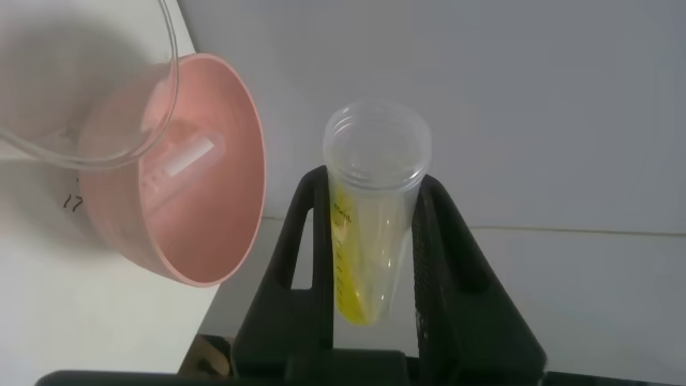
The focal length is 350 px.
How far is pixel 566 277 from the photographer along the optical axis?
441 mm

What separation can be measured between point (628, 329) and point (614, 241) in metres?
0.187

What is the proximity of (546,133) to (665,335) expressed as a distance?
0.391 m

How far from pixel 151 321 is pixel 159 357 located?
0.035 m

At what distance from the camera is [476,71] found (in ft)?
0.968

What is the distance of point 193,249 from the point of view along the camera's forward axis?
0.808ft

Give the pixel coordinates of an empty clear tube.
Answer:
[183, 160]

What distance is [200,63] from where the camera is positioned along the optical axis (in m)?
0.207

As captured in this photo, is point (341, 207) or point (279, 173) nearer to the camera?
point (341, 207)

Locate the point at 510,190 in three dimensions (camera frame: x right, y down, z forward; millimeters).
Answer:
(181, -7, 369)

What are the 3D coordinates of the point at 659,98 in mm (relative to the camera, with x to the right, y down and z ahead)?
(265, -82, 286)

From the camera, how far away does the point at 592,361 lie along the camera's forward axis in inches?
21.70

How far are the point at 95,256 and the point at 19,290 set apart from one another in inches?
1.74

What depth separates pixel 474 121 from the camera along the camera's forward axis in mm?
326

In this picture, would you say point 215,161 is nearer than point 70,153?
No

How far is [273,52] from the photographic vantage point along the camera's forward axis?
1.016 feet

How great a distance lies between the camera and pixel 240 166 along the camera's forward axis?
0.286 m
